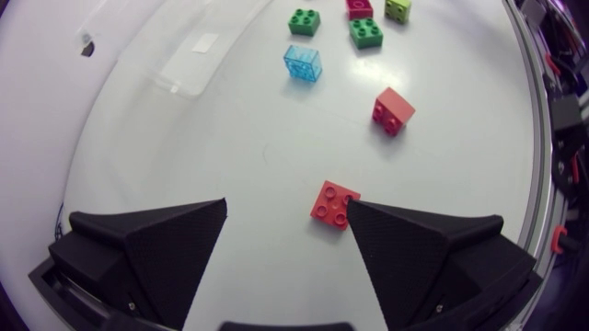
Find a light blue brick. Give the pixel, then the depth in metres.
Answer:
(302,62), 0.191 metres

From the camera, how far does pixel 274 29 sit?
254mm

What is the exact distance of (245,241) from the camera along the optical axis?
7.34 inches

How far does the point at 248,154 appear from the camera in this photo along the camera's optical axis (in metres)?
0.210

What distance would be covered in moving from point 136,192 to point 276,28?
308 mm

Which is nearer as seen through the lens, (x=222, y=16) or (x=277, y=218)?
(x=277, y=218)

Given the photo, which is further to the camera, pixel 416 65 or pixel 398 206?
pixel 416 65

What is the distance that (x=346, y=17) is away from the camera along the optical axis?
23.1cm

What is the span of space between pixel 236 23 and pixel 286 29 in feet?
0.302

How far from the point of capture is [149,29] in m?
0.392

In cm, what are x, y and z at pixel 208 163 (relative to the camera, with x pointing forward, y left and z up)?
(22.1, 8.6, -1.5)

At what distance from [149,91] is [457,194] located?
45.0 centimetres

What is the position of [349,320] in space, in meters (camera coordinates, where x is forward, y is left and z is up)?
(0.139, -0.059, -0.158)

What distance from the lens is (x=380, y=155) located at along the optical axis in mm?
176

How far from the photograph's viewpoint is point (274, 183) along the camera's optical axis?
7.68 inches

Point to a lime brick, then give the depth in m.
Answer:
(397, 9), 0.188 m

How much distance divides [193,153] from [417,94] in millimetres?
258

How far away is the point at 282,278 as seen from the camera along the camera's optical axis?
0.167 metres

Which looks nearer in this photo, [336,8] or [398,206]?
[398,206]
